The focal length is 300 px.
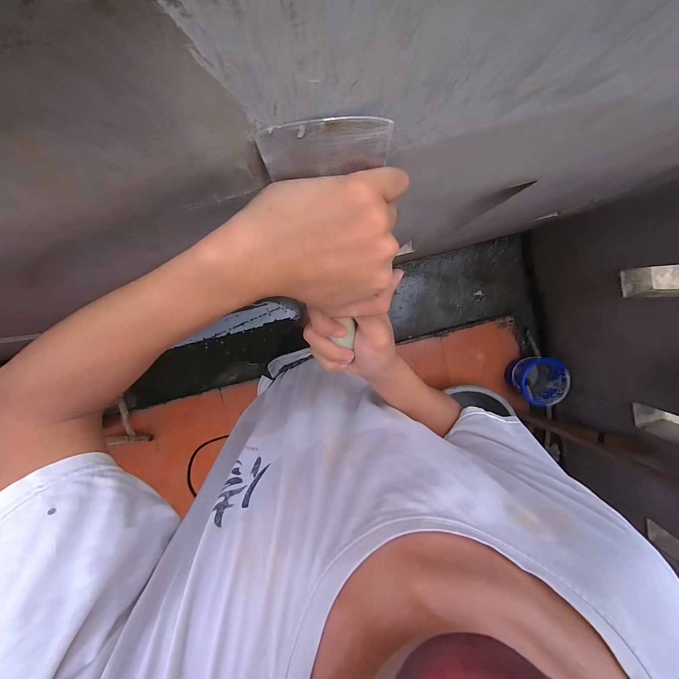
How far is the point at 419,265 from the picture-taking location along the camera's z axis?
1.57 metres

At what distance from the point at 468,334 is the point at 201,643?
1661 mm

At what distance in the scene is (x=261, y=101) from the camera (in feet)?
0.43

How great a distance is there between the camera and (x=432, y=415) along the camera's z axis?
15.24 inches

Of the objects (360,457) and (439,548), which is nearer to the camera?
(439,548)

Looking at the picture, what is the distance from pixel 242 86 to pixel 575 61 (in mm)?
178

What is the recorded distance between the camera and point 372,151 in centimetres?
16.4

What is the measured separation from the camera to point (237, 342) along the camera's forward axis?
1.60m

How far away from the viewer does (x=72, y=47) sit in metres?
0.09

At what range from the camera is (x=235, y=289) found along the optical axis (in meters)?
0.19

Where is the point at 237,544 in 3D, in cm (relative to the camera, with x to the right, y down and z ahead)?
(-7.4, 15.0, 21.6)

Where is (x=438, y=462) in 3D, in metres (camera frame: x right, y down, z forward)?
(0.092, 0.114, 0.274)

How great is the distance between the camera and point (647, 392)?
1.10 metres

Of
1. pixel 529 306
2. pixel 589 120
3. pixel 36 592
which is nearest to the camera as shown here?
pixel 36 592

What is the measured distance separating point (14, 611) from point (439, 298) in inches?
63.95

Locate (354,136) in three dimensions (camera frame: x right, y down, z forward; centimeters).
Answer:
(0.8, -10.8, 15.7)

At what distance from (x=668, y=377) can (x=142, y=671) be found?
1.48m

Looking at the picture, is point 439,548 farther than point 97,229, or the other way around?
point 97,229

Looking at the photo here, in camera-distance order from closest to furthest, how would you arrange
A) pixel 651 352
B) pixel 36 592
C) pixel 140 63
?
pixel 140 63
pixel 36 592
pixel 651 352

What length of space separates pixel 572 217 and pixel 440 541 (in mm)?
1549

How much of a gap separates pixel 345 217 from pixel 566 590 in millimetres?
264

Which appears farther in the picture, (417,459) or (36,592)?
(417,459)

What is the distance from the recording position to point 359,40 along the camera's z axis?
11.2cm
